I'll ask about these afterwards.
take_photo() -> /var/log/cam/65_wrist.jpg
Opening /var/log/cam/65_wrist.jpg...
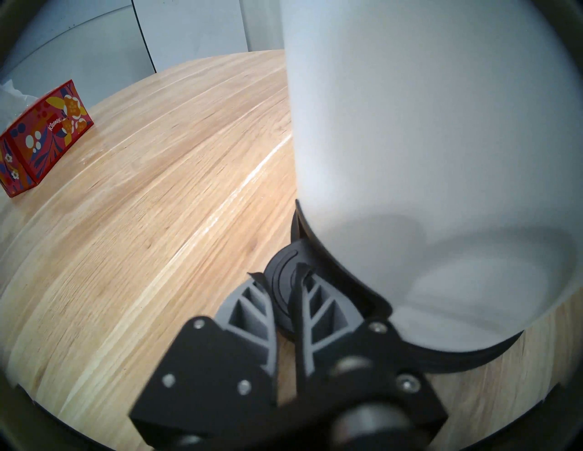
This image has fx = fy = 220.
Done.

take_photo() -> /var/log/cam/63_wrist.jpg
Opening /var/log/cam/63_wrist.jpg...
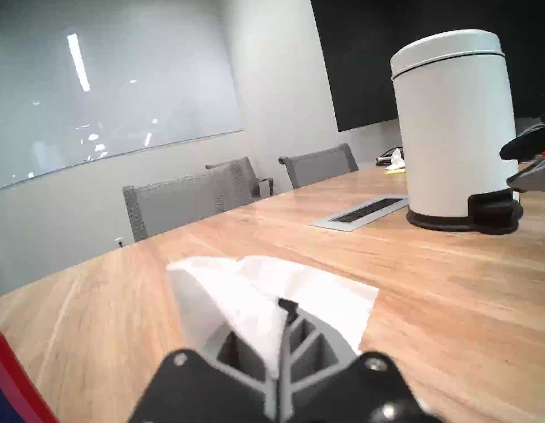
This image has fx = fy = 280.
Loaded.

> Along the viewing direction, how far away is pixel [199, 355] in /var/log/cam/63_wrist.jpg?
It's about 7.5 centimetres away.
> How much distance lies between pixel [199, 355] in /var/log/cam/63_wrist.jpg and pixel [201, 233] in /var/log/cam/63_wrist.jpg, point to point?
Close to 66.8 centimetres.
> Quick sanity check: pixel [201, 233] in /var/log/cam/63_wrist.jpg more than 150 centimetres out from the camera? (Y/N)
N
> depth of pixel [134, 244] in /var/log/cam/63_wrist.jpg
Maybe 78.6 centimetres.
